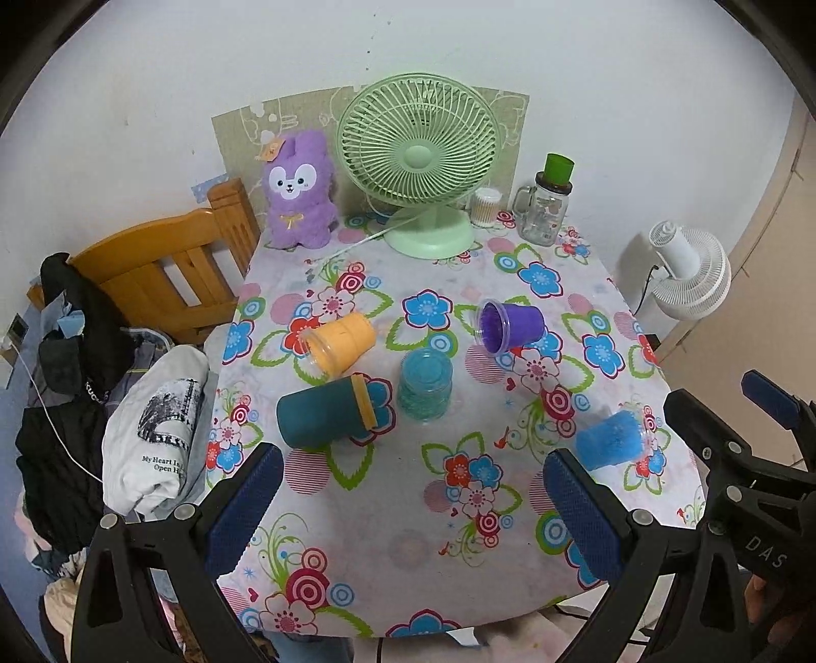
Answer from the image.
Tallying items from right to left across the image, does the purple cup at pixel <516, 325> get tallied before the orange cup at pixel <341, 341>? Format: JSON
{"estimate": "yes"}
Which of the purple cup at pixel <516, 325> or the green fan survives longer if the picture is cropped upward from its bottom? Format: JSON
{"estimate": "the green fan"}
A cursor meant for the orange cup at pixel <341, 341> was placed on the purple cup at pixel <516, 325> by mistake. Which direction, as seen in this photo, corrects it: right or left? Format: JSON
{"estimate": "left"}
